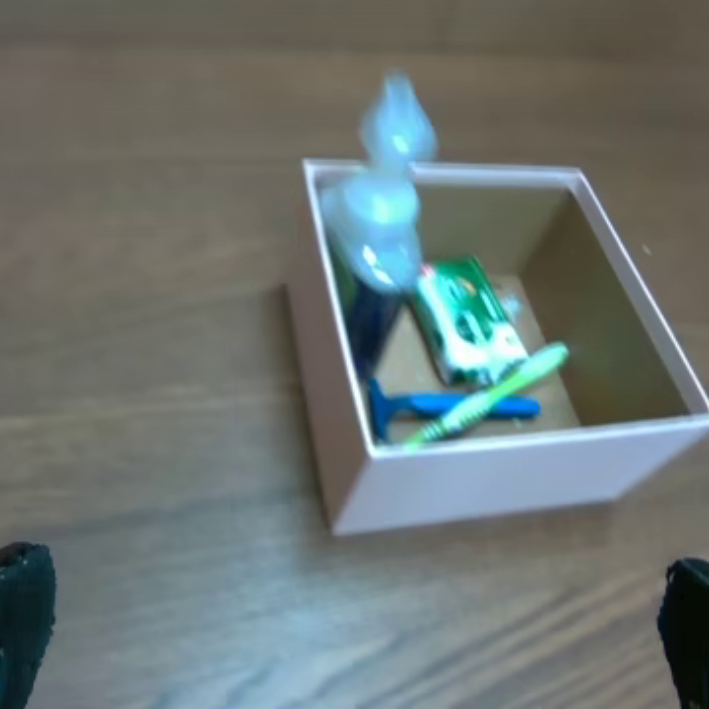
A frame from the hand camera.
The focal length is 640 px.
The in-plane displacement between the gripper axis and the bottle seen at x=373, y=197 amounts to 0.4 inches right and 0.1 inches up.
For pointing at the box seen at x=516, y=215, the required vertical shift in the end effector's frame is down.
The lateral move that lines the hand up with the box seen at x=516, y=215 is 4.3 inches right.
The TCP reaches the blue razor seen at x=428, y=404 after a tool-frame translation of 1.8 inches right, 5.0 inches down and 10.6 inches forward.
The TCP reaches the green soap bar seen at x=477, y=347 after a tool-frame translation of 3.1 inches right, 4.0 inches down and 11.8 inches forward.
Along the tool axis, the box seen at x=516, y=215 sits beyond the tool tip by 14.1 inches.
